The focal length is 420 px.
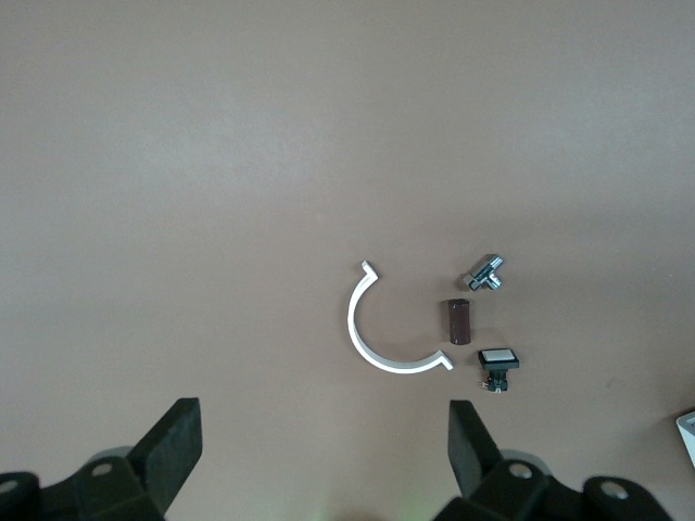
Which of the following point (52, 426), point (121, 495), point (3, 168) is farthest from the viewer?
point (52, 426)

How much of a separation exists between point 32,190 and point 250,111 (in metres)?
0.34

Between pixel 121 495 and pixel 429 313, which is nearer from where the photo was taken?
pixel 121 495

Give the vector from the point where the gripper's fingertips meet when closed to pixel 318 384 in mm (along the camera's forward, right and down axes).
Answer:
(477, -39, 120)

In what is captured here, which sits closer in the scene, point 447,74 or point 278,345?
point 447,74

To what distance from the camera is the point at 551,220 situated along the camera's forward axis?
0.58 meters

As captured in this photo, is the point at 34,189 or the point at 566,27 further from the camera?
the point at 34,189

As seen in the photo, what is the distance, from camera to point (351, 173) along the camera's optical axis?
1.899 ft

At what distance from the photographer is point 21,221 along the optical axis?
0.61 meters

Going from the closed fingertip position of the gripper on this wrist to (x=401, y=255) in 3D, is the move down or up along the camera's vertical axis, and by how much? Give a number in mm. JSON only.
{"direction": "up", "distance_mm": 76}

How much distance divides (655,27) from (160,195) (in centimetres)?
69.0

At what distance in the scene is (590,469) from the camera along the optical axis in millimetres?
653

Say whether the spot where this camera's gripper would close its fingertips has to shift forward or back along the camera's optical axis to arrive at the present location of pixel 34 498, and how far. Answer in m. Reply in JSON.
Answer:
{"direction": "back", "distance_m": 0.066}

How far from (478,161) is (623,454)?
50.7 centimetres

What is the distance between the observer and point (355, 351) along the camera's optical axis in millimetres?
629

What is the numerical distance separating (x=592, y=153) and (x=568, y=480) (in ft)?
1.64

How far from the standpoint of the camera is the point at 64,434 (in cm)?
67.4

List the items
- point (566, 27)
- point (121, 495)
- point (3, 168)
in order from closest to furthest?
point (121, 495) < point (566, 27) < point (3, 168)

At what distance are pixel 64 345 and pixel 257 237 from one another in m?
0.35

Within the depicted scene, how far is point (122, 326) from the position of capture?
635mm

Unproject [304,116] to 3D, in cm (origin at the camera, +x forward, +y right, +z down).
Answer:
(56.6, -6.2, -20.0)

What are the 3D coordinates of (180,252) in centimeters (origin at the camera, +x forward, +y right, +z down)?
(60.9, -24.7, -1.9)

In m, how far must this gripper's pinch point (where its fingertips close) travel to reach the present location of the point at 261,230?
0.46

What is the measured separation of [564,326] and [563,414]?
141 millimetres

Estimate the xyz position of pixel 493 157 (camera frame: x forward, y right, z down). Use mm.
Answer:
(568, 193, -145)

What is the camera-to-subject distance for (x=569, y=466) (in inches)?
25.73

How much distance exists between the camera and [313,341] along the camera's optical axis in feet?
2.06
